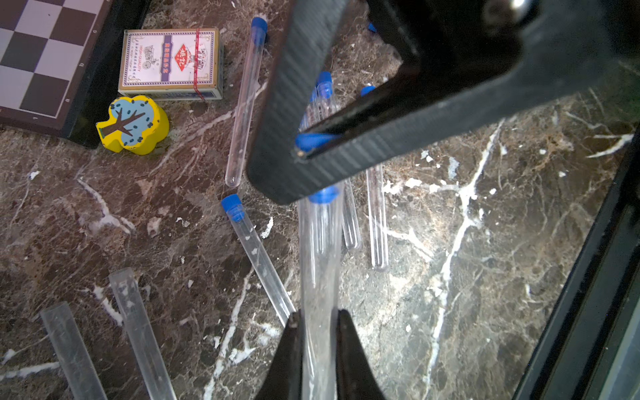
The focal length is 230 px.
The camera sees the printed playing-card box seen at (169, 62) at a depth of 208 millimeters.
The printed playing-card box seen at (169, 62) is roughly 63 millimeters across.
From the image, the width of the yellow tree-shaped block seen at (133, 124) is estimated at 57 millimeters.
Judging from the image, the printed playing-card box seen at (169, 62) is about 92 millimeters long.
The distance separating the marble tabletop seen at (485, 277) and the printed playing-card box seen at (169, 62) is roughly 343 millimeters.
